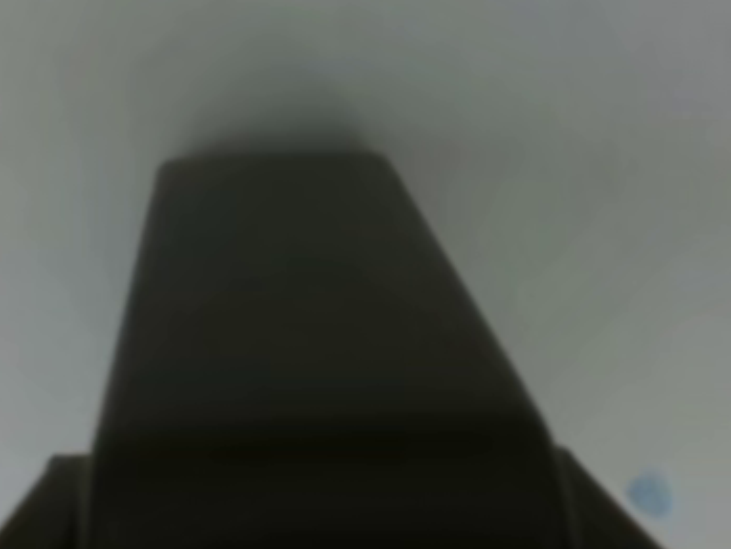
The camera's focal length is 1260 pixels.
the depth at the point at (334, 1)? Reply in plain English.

Its depth is about 19 centimeters.

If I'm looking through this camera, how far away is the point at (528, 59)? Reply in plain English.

I'd estimate 20 centimeters.

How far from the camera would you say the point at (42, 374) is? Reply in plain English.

Somewhere near 19 centimeters.

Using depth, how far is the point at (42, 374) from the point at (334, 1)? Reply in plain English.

Roughly 7 centimeters in a straight line.

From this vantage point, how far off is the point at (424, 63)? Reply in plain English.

I'd estimate 19 centimeters.

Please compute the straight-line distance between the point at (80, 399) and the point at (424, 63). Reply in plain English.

Roughly 7 centimeters.

